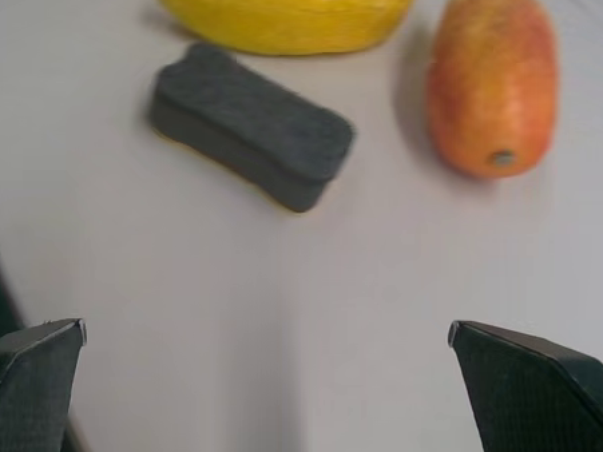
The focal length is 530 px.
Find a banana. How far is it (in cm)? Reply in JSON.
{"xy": [284, 12], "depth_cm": 22.9}
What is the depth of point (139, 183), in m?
0.216
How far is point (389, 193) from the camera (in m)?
0.237
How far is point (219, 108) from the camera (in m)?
0.204
